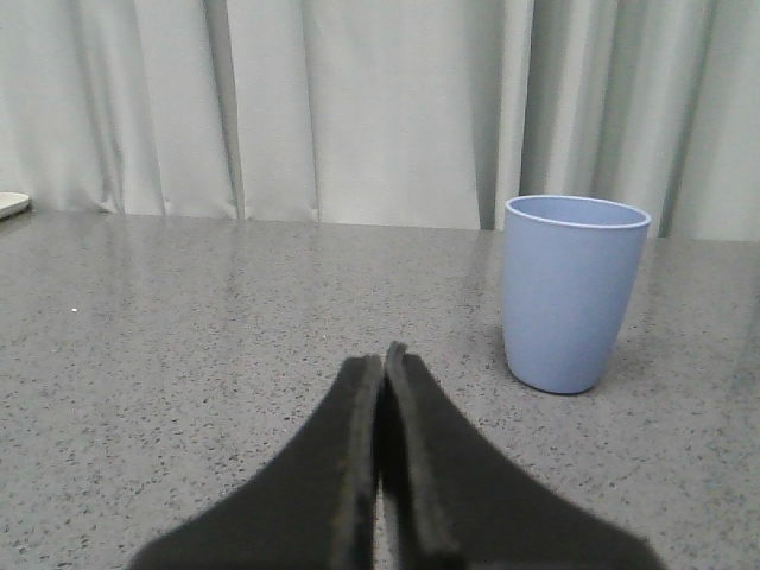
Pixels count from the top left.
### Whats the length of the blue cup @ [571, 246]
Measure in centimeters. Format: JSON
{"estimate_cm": 12.0}

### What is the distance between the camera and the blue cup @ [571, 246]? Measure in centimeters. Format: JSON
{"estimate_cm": 30.1}

